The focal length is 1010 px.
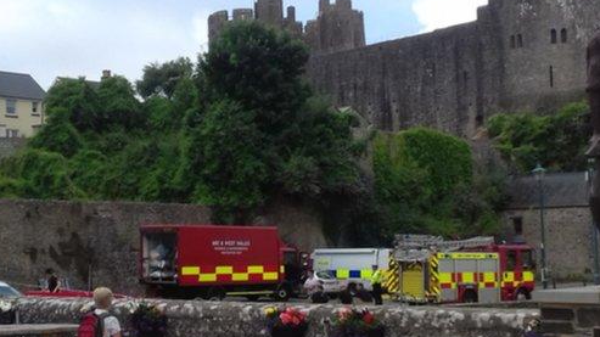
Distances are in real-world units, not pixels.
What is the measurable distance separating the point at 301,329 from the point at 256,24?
103ft

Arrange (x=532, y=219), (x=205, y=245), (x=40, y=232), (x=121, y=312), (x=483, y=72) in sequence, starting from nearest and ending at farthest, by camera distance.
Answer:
1. (x=121, y=312)
2. (x=205, y=245)
3. (x=40, y=232)
4. (x=532, y=219)
5. (x=483, y=72)

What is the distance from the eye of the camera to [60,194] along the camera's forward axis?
41567 mm

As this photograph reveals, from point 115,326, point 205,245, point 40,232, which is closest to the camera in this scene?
point 115,326

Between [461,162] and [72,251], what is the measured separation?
22.5 metres

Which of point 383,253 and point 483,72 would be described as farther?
point 483,72

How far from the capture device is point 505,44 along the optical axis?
61.3 metres

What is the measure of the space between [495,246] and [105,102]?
25.1 metres

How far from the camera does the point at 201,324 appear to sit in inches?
488

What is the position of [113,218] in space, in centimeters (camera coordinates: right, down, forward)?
(-689, 185, 3693)

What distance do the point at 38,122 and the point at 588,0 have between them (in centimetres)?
3428

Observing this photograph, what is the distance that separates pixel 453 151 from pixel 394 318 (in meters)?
40.6

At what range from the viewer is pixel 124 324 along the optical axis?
42.0 ft

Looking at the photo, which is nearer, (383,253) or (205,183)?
(383,253)

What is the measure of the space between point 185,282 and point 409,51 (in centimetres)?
4122

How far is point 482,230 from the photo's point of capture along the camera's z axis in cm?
4836

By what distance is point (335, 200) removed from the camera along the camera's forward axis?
42486 millimetres

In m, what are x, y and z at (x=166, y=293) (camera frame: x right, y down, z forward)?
(-3.84, 3.59, 28.70)

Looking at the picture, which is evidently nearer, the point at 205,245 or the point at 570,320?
the point at 570,320

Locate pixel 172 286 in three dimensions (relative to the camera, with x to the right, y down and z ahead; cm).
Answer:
(-364, 336, 2851)

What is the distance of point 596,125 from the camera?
22.7ft

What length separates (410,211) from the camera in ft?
155

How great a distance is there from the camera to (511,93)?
2397 inches
